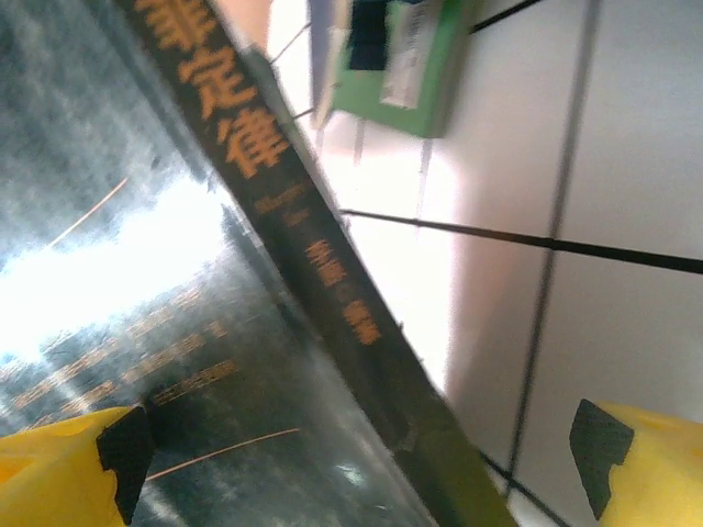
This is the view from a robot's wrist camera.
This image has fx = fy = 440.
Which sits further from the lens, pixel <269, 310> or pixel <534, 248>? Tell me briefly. Pixel <534, 248>.
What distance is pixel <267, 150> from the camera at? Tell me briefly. About 6.9 cm.
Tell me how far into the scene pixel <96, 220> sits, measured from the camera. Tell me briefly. The camera is 8.1 cm from pixel <96, 220>.
